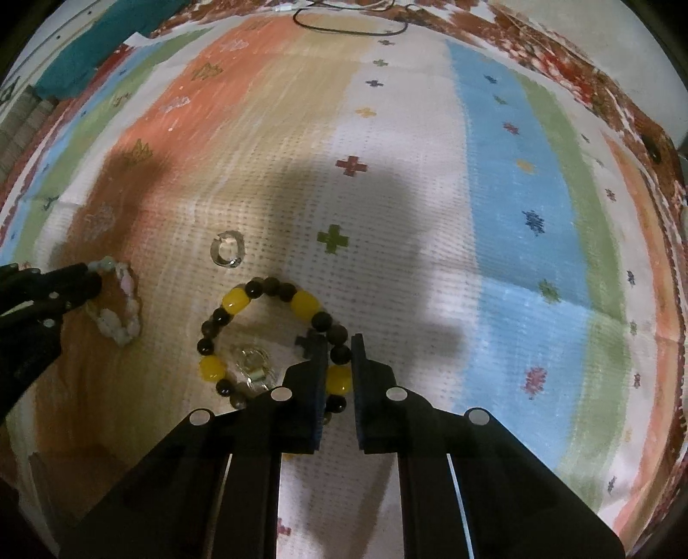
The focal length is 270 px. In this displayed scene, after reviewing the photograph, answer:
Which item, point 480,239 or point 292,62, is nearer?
point 480,239

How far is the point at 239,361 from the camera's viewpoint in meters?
0.124

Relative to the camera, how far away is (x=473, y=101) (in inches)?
7.89

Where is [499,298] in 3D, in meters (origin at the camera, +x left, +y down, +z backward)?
(-0.093, 0.010, -0.137)

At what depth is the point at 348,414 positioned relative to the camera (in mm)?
119

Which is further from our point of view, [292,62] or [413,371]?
[292,62]

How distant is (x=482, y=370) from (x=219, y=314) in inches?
5.72

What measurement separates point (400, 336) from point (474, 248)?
7.2cm

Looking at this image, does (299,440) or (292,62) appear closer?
(299,440)

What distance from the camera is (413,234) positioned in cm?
14.7

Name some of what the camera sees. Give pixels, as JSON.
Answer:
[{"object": "silver ring", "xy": [227, 249]}]

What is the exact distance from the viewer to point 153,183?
0.151 meters

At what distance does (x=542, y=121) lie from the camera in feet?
0.698

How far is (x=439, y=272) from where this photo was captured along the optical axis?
0.140 m

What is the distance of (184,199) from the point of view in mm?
148

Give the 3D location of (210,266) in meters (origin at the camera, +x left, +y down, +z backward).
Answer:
(0.075, -0.009, -0.137)

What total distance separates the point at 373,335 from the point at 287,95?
20.4cm

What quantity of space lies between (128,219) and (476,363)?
0.810ft
